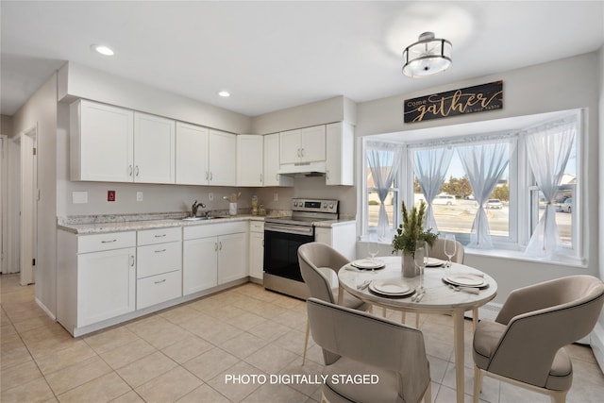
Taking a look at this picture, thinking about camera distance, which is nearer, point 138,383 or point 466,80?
point 138,383

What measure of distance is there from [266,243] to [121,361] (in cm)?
197

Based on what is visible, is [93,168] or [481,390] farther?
[93,168]

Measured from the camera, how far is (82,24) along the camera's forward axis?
2.06 m

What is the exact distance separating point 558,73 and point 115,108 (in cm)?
419

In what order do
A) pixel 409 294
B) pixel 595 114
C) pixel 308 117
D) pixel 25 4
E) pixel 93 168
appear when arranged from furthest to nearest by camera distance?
pixel 308 117 → pixel 93 168 → pixel 595 114 → pixel 25 4 → pixel 409 294

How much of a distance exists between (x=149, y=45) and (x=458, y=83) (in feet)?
9.68

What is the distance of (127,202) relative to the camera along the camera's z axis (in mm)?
3424

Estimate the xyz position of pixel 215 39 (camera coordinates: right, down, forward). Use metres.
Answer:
(-0.67, -1.27, 2.26)

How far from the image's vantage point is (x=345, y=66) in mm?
2725

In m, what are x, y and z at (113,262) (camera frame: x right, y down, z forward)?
(-1.75, 0.57, 2.69)

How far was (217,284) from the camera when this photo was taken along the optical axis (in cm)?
364

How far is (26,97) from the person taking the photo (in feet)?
11.6

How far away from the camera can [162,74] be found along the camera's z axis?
2902 millimetres

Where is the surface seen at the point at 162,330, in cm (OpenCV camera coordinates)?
(-129, 120, 268)

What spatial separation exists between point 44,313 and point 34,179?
151cm

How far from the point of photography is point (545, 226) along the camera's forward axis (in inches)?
110

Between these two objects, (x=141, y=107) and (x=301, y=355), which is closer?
(x=301, y=355)

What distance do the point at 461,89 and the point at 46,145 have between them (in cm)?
438

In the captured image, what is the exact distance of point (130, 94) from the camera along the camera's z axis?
3043 millimetres

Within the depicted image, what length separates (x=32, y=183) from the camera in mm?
3584

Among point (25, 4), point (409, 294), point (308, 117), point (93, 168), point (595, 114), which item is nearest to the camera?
point (409, 294)

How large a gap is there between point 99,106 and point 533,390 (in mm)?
3885
